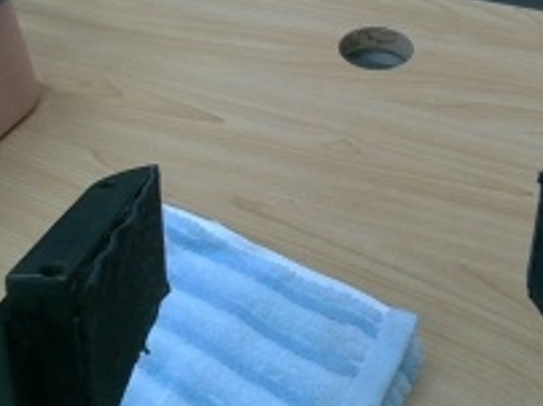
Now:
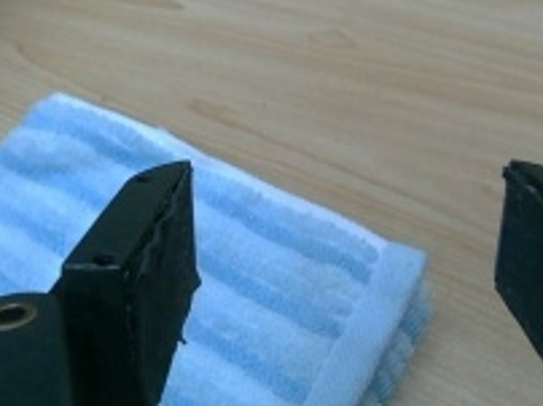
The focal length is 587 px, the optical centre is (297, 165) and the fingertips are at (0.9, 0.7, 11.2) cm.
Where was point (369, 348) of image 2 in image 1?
[378, 383]
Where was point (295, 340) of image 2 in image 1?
[324, 380]
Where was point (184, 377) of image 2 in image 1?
out of view
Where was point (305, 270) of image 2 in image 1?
[329, 329]
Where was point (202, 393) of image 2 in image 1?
out of view
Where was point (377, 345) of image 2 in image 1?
[384, 381]
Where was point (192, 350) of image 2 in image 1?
[249, 389]
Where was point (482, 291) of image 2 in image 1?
[462, 346]
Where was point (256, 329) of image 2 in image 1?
[295, 372]
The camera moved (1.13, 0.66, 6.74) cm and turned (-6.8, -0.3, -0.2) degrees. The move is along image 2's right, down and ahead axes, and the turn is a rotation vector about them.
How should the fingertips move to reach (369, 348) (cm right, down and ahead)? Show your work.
Match in image 1: (378, 383)
Lens distortion: small
Without the rotation = (378, 383) rotated by (6.8, 0.3, 0.2) degrees = (378, 307)
Disparity in y = 307 − 348 = -41 px
Pixels from centre = 307 − 165 = 142 px
Depth = (focal length × move down − pixels from centre × move ahead) ÷ disparity = (587 × 0.66 − 142 × 6.74) ÷ (-41) = (387.42 − 957.08) ÷ (-41) = -569.66 ÷ (-41) = 13.9 cm
Right of the camera = (x − centre x) × depth ÷ focal length = (369 − 297) × 13.9 ÷ 587 = 1.7 cm
Down from the camera = (y − centre y) × depth ÷ focal length = (348 − 165) × 13.9 ÷ 587 = 4.3 cm
Offset = (right, down, depth) − fingertips = (1.7, 4.3, 13.9) − (0.9, 0.7, 11.2) = (0.8, 3.6, 2.7) cm
Between the fingers? no
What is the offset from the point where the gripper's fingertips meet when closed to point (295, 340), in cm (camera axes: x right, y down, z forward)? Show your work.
Match in image 1: (324, 380)
Lens distortion: small
Without the rotation = (324, 380) rotated by (6.8, 0.3, 0.2) degrees = (325, 304)
Disparity in y = 304 − 340 = -36 px
Pixels from centre = 304 − 165 = 139 px
Depth = (focal length × move down − pixels from centre × move ahead) ÷ disparity = (587 × 0.66 − 139 × 6.74) ÷ (-36) = (387.42 − 936.86) ÷ (-36) = -549.44 ÷ (-36) = 15.3 cm
Right of the camera = (x − centre x) × depth ÷ focal length = (295 − 297) × 15.3 ÷ 587 = -0.1 cm
Down from the camera = (y − centre y) × depth ÷ focal length = (340 − 165) × 15.3 ÷ 587 = 4.6 cm
Offset = (right, down, depth) − fingertips = (-0.1, 4.6, 15.3) − (0.9, 0.7, 11.2) = (-1.0, 3.9, 4.1) cm
Between the fingers? no
